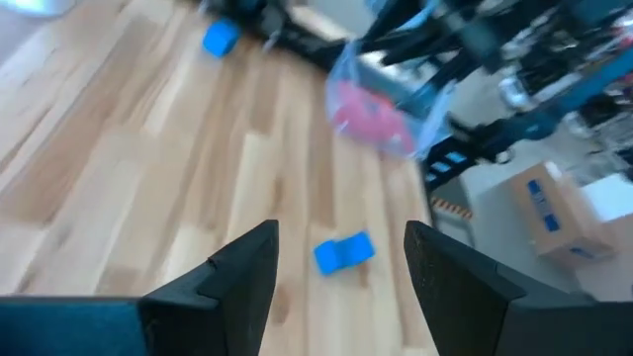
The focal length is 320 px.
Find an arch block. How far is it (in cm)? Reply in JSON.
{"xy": [343, 251], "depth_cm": 35.6}
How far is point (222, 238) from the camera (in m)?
0.307
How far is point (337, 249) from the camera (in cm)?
34.5
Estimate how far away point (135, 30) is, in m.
0.376
